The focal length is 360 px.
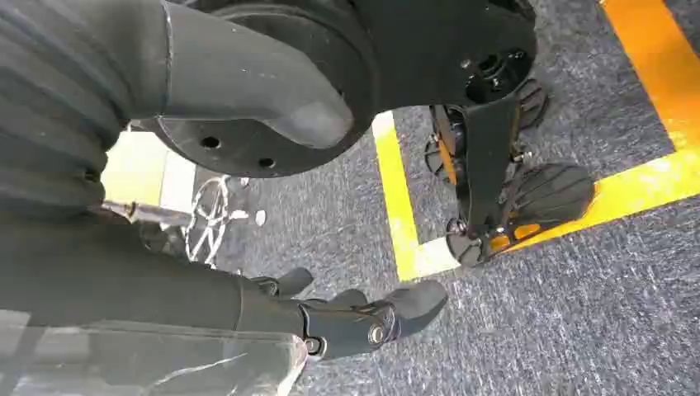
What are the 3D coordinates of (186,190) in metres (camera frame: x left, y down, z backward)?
(0.670, -0.039, -1.458)

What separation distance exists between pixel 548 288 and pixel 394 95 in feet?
1.579

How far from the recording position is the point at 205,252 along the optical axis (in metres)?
1.368

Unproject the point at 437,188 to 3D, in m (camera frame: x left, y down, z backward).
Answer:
(-0.187, -0.026, -0.773)

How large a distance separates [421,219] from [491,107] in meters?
0.480

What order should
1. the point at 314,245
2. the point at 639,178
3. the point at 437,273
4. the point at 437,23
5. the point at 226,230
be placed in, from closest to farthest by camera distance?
1. the point at 437,23
2. the point at 639,178
3. the point at 437,273
4. the point at 314,245
5. the point at 226,230

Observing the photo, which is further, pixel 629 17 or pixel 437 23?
pixel 629 17

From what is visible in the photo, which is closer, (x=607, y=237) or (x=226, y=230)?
(x=607, y=237)

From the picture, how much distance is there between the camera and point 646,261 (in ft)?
1.650

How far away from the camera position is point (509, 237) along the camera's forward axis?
61.3cm

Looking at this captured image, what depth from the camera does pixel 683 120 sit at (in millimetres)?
516

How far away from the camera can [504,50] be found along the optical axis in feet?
0.860

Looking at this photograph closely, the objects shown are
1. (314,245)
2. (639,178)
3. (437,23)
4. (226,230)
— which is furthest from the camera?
(226,230)

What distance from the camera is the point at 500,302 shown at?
62.4 centimetres

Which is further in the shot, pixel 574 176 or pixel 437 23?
pixel 574 176

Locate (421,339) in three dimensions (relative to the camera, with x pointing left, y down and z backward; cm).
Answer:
(-14.1, 27.8, -71.1)

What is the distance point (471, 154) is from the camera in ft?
1.237

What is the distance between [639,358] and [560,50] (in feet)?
1.724

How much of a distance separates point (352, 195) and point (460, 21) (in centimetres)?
72.8

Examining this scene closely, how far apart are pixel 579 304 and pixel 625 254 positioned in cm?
10.0

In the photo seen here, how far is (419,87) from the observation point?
0.264 m

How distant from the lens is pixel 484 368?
616 mm

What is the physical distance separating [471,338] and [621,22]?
60.5 centimetres
